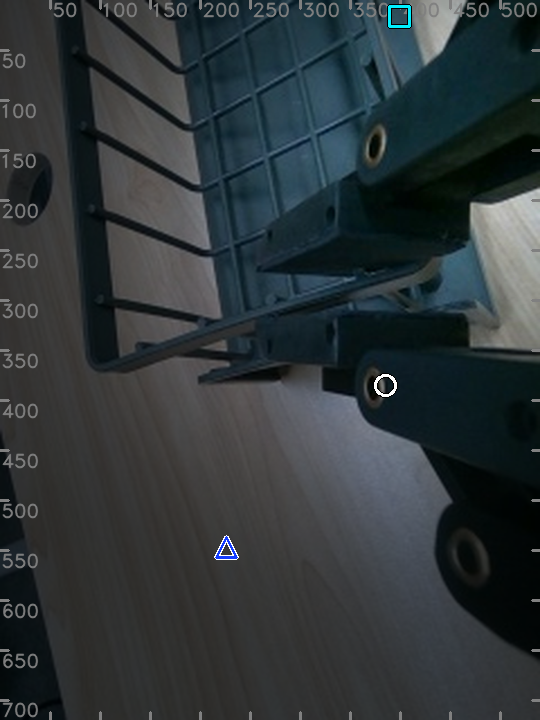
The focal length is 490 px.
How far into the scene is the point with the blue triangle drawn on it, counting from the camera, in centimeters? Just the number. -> 22.6
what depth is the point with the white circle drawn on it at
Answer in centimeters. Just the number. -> 6.7
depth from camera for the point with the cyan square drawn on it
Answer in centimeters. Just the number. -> 18.9
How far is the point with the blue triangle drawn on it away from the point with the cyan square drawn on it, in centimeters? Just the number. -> 23.7
